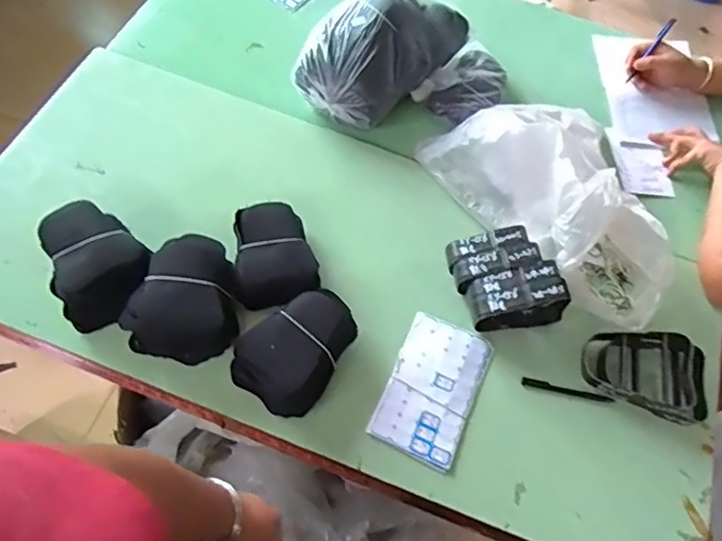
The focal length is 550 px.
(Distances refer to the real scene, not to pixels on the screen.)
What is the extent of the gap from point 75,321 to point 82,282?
0.197 ft

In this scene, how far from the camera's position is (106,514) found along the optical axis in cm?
26.3

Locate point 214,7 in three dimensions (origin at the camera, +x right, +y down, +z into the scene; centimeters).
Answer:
(-28.0, -50.3, 105.0)

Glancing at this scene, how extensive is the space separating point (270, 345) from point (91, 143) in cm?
46.9

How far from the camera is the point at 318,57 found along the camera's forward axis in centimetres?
91.0

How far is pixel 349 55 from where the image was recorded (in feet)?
2.970

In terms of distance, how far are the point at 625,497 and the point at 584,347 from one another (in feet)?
0.696

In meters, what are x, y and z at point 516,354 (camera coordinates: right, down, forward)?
(0.235, 0.126, 0.829)

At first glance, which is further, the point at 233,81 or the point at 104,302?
the point at 233,81

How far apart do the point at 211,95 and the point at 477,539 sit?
3.865ft

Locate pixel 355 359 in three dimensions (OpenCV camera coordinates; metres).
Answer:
(-0.008, 0.144, 0.889)

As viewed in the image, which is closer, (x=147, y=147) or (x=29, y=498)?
(x=29, y=498)

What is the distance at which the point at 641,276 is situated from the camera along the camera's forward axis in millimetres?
889

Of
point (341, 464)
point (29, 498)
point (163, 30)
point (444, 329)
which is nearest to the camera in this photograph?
point (29, 498)

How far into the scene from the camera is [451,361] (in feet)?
2.659

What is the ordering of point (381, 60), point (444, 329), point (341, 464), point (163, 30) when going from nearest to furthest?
point (341, 464) < point (444, 329) < point (381, 60) < point (163, 30)

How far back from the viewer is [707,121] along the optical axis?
1069 millimetres

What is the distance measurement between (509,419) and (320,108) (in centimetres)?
58.8

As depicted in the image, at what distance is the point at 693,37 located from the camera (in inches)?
91.38

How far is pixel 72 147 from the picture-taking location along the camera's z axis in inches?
34.69

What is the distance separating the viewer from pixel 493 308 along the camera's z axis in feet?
2.579

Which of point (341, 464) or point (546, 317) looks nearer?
point (341, 464)

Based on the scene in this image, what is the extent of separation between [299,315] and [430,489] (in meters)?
0.293
